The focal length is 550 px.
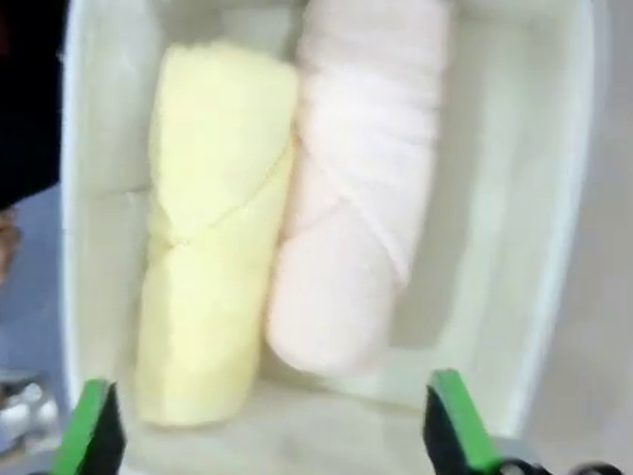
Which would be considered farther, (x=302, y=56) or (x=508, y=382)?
(x=302, y=56)

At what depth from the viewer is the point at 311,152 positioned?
0.28 metres

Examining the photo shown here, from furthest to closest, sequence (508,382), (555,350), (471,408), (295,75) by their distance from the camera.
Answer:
(555,350)
(295,75)
(508,382)
(471,408)

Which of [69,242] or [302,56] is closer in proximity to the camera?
[69,242]

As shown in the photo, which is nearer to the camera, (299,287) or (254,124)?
(254,124)

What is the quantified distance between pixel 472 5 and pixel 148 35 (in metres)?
0.18

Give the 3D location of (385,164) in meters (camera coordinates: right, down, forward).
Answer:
(0.036, -0.037, 0.279)

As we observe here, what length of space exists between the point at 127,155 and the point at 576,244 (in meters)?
0.27

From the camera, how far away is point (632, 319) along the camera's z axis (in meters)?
0.32

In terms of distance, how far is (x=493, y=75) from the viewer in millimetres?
306

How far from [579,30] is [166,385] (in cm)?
27.0

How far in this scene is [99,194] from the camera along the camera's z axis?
0.847 ft

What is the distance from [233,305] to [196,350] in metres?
0.03

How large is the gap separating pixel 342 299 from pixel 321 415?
0.336 ft

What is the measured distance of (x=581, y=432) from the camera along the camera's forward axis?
336mm

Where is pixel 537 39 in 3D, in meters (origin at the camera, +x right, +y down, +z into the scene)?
(0.125, -0.109, 0.275)

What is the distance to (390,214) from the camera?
286mm

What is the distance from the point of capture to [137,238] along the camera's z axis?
0.30 meters

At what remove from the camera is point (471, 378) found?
0.33m

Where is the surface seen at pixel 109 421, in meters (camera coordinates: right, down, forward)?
(-0.049, 0.044, 0.118)

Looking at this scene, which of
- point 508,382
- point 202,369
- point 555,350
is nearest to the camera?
point 508,382

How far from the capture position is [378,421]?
344 mm
